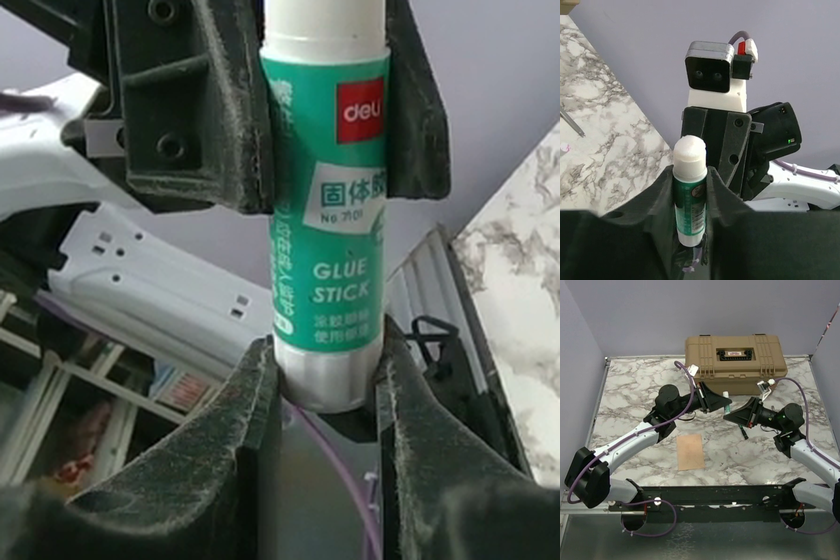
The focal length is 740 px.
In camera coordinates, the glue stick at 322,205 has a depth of 11.0 centimetres.
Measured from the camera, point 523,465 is 51.2 centimetres away.
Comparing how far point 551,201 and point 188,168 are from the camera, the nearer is point 188,168.
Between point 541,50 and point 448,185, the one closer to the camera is point 448,185.
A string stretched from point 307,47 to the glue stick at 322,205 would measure 2.3 centimetres.
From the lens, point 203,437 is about 9.7 centimetres away.
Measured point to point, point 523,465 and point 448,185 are 45.3 centimetres apart.
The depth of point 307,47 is 10.1 centimetres.
